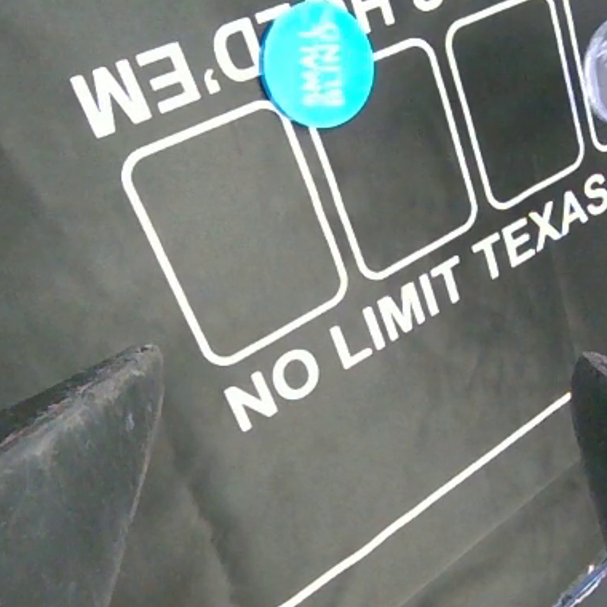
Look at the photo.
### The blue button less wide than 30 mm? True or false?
False.

